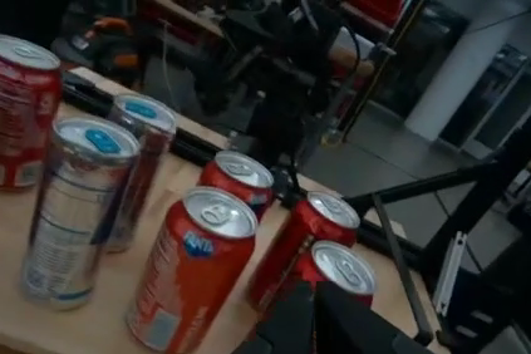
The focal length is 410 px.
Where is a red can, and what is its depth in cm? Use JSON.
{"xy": [15, 67], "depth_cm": 31.8}
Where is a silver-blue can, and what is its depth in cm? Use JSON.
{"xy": [93, 152], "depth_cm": 24.2}
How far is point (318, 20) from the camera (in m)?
0.531
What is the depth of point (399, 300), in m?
0.660
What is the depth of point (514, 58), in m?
4.124
